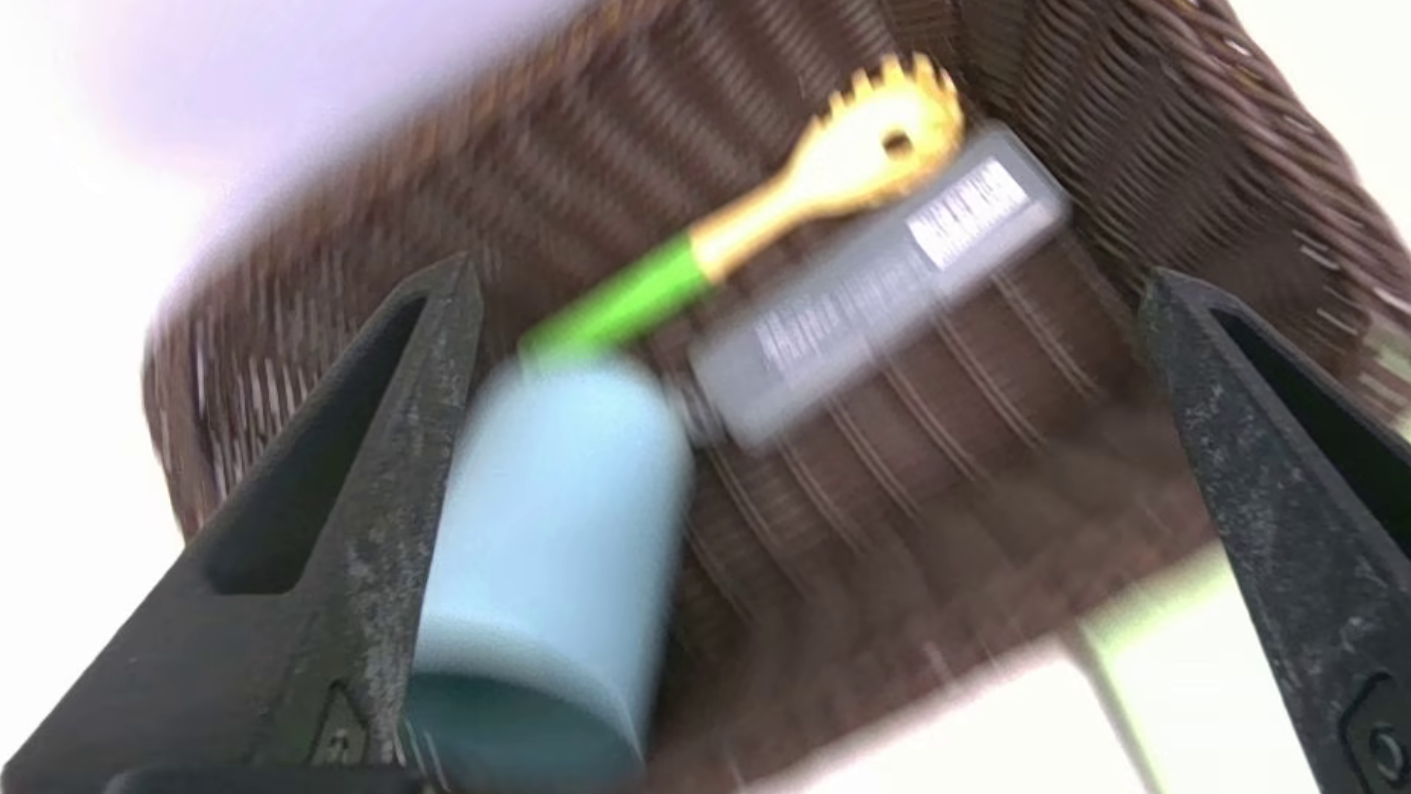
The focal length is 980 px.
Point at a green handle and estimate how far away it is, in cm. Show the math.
Pixel: (795, 201)
Endpoints: (615, 346), (951, 79)
Size in the image = √((951 - 615)² + (346 - 79)²) = 429 px
True size ≈ 14.4 cm
Depth = focal length · true size / size in the image = 980 · 14.4 / 429 = 32.9 cm
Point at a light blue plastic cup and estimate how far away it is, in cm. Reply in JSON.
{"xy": [551, 581], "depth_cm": 23.5}
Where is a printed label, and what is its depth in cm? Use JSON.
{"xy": [970, 213], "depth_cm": 30.2}
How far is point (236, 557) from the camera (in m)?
0.08
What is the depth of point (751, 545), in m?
0.32
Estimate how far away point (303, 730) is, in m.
0.07
